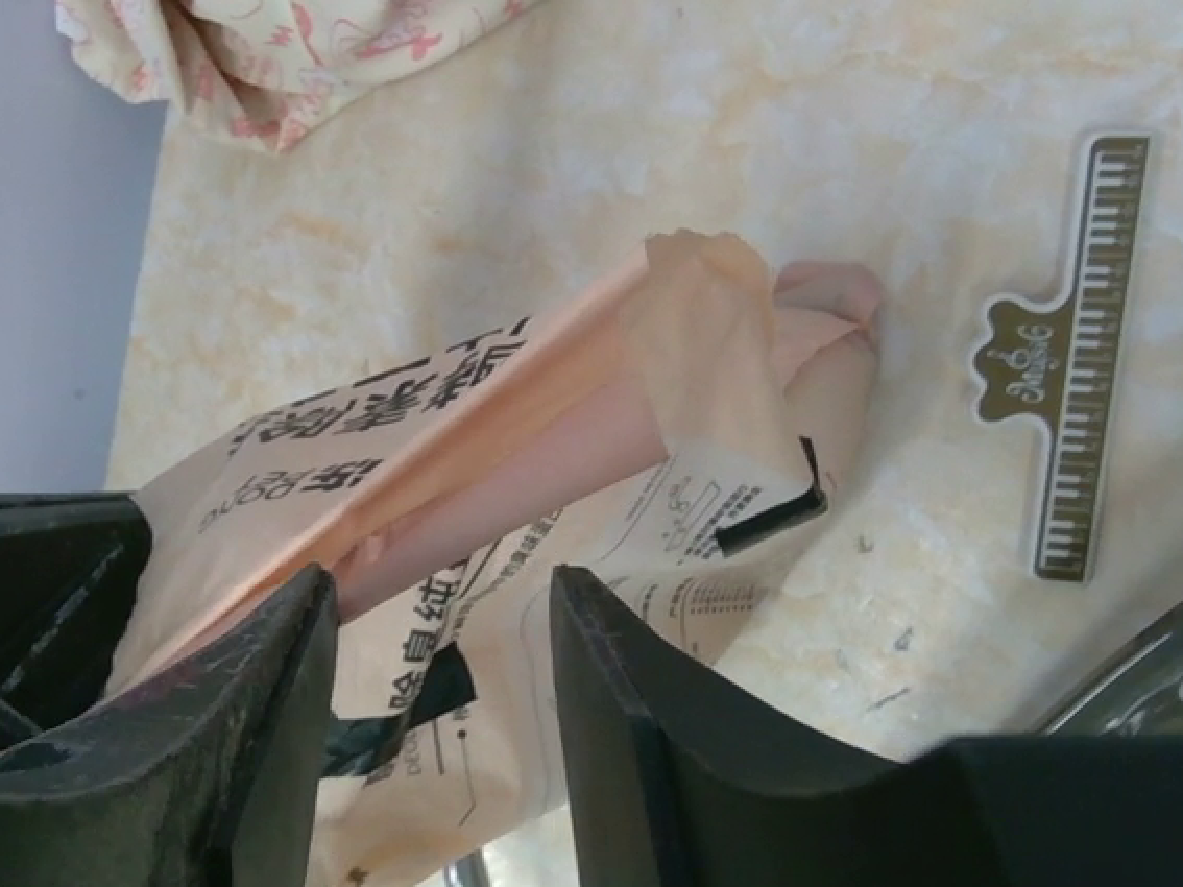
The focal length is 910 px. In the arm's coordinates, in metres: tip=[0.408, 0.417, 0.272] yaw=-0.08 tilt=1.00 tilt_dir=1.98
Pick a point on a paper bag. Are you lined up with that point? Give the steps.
Paper bag: pixel (629, 420)
Going straight down, the gripper lands at: (834, 493)
Offset right in the picture ≈ 0.016 m (measured in the arm's xy plane; from this camera angle, the point appears left of the landing spot)
Offset up in the picture ≈ 0.026 m
Picture right, in the arm's axes = (cos(yaw), sin(yaw)) = (cos(-0.08), sin(-0.08)) = (0.997, -0.080)
Picture up, in the arm's axes = (-sin(yaw), cos(yaw)) = (0.080, 0.997)
Move = offset right · picture right + offset up · picture up = 0.016 · (0.997, -0.080) + 0.026 · (0.080, 0.997) = (0.018, 0.025) m
New position = tip + move = (0.408, 0.417) + (0.018, 0.025) = (0.426, 0.442) m
Distance to move = √(0.018² + 0.025²) = 0.031 m
Lined up (within 0.02 m)? 0.031 ≥ 0.02, so no
